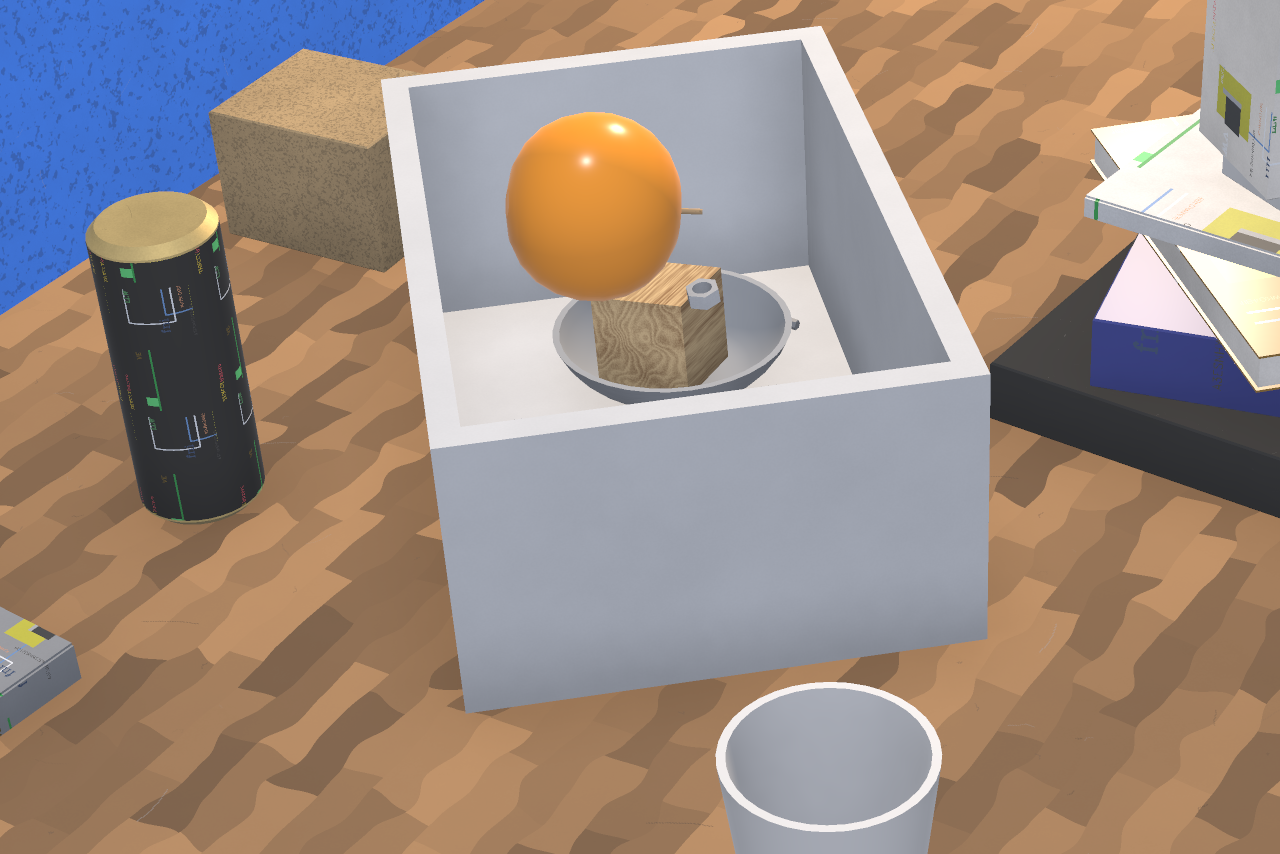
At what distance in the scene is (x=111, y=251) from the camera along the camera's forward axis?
1.00 m

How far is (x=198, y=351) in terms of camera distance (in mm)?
1022

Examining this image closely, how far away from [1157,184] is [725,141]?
0.20m

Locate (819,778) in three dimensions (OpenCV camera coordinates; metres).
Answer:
(0.058, 0.114, 0.830)

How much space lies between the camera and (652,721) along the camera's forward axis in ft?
3.10

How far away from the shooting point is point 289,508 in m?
1.07

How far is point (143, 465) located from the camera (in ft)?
3.46

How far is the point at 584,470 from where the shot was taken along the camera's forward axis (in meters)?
0.90

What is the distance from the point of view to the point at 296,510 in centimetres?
107.3

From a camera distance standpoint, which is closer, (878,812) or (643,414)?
(878,812)

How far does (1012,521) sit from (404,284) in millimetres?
343

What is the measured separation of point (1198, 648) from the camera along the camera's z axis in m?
0.96

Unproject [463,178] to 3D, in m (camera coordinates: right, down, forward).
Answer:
(-0.080, -0.113, 1.157)

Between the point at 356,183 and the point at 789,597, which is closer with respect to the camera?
the point at 789,597

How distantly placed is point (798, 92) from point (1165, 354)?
223 mm

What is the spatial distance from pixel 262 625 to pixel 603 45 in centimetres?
53.0

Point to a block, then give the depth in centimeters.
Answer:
(661,332), 108.5 centimeters

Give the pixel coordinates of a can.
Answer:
(176, 355)
